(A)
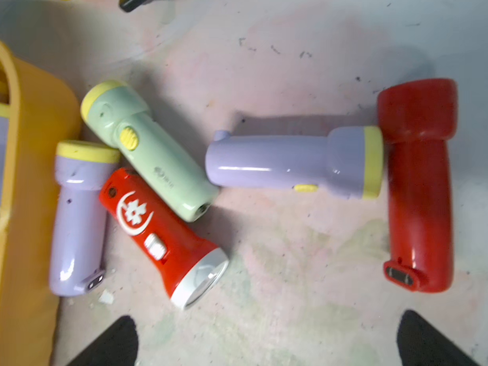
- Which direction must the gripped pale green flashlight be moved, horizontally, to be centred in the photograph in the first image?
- Right
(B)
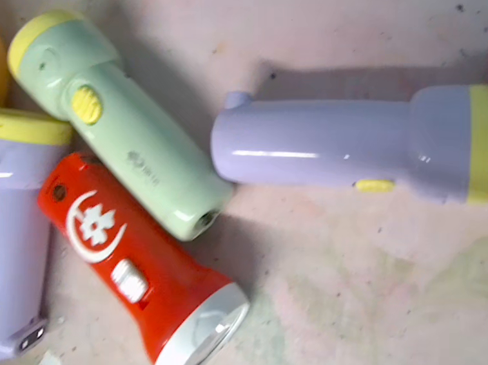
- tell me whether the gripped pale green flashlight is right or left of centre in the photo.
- Left
